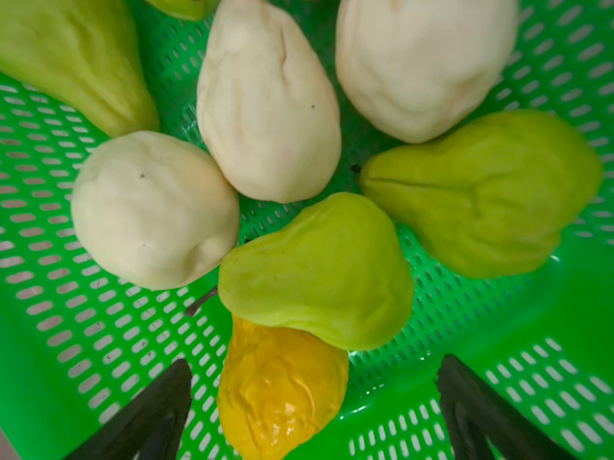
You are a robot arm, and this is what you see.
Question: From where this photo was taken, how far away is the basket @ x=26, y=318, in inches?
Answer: Roughly 4.2in from the viewpoint.

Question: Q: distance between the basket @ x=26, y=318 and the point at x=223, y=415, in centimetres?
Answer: 9.0cm or so.

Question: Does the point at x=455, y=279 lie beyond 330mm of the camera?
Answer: no

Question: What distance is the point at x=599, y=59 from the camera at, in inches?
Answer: Approximately 3.6in.

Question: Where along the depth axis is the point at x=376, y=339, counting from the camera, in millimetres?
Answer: Close to 106mm.

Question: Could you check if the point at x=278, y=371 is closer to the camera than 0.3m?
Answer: yes

